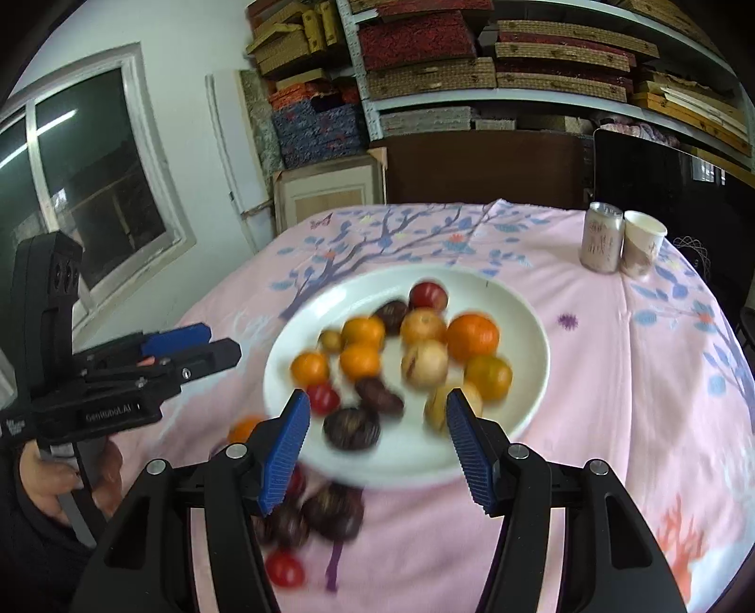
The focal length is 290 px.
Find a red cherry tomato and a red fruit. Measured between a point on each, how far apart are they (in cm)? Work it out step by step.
Red cherry tomato: pixel (323, 399), depth ≈ 22.7 cm
Red fruit: pixel (425, 294), depth ≈ 29.2 cm
Difference in the image plane ≈ 12.8 cm
Depth difference = 29.2 - 22.7 = 6.5 cm
Total distance = sqrt(difference in the image plane^2 + depth difference^2) = sqrt(12.8^2 + 6.5^2) = 14.4 cm
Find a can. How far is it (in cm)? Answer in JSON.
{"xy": [601, 235], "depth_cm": 29.6}
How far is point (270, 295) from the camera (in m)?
0.429
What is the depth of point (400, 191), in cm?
118.1
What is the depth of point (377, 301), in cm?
34.3
